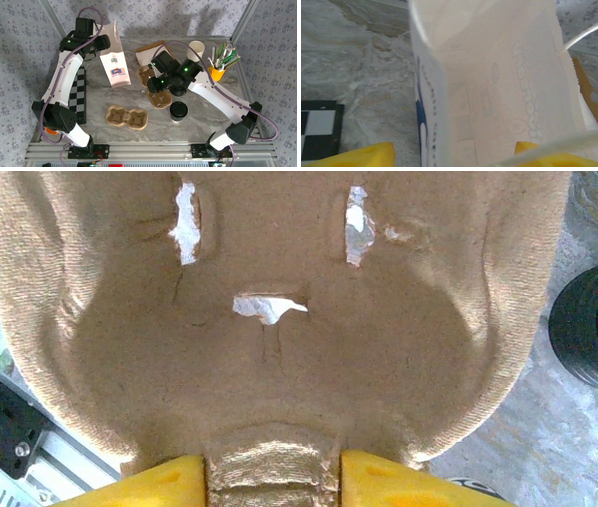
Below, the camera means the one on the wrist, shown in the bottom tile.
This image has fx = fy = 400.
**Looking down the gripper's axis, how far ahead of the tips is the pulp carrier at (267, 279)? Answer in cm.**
~3.1 cm.

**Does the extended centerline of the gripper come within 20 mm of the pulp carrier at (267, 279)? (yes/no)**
No.

